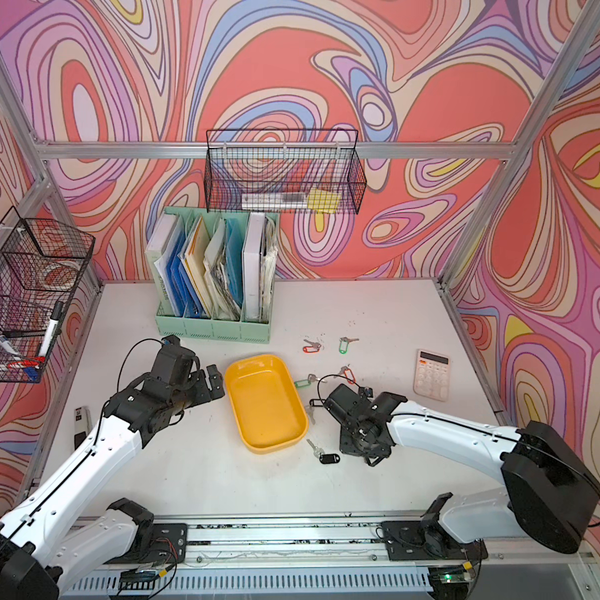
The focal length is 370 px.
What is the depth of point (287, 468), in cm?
84.8
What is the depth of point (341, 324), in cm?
112.0
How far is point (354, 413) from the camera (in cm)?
68.4
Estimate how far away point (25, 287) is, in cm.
83.6
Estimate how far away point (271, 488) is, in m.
0.834
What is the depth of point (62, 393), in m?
1.037
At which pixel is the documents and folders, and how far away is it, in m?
(206, 268), 0.946 m
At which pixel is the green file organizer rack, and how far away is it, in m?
(167, 324), 1.047 m
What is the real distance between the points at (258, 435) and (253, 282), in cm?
39.6
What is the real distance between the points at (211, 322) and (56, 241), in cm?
47.0
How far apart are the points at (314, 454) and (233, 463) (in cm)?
19.4
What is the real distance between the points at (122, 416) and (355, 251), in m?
0.900
